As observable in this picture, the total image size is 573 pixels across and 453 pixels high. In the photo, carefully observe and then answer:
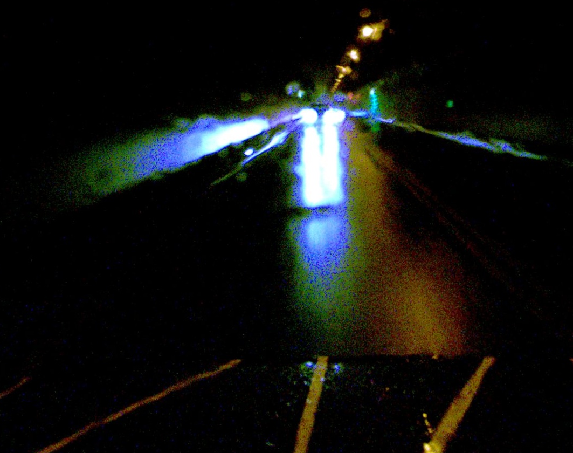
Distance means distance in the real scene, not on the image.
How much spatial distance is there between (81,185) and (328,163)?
7338 millimetres

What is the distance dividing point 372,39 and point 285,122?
15.8m

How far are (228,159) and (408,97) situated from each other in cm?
2850

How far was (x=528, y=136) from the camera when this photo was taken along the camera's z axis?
15458mm

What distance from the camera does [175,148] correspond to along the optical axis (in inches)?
448

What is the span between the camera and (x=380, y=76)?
53345 millimetres

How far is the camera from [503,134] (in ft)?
58.4

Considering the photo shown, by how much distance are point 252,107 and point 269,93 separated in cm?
824

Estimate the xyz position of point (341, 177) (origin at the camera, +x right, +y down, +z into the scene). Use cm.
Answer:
(122, -107, 1102)

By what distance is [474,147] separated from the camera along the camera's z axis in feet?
53.0

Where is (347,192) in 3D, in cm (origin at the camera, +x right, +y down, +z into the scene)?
(113, -60, 920)

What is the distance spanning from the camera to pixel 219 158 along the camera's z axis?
569 inches

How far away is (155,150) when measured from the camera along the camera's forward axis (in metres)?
10.2

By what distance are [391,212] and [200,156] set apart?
24.0 feet

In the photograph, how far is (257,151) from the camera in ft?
53.7

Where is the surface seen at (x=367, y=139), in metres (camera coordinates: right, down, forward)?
(3.56, -3.75, 21.40)

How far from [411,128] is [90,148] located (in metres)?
24.0

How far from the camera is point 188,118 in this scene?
41.9ft
